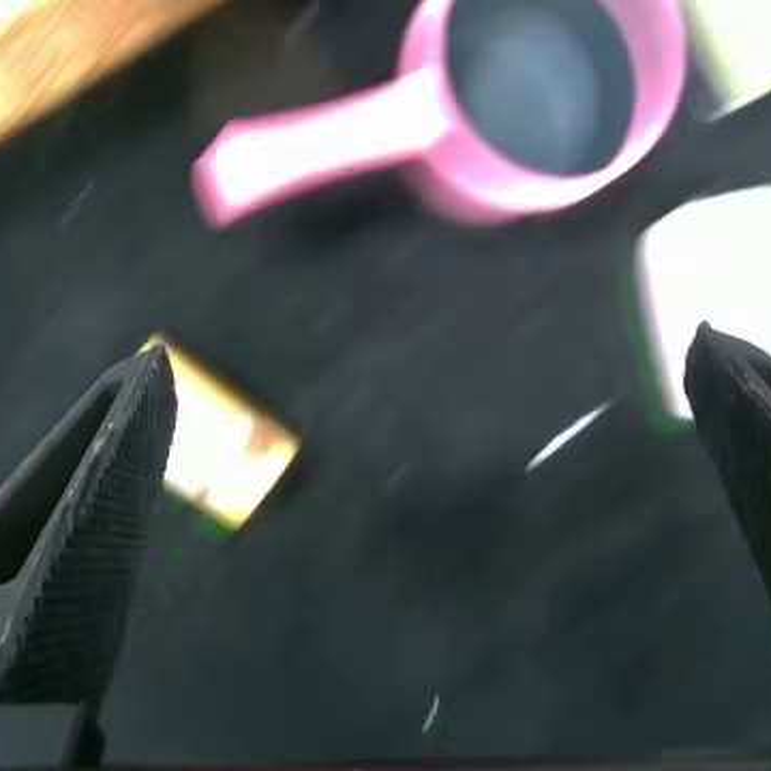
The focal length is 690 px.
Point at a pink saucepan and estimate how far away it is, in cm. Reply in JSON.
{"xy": [523, 108], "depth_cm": 27.6}
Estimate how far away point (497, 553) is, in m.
0.28
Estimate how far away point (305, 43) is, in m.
0.26
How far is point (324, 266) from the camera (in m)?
0.27
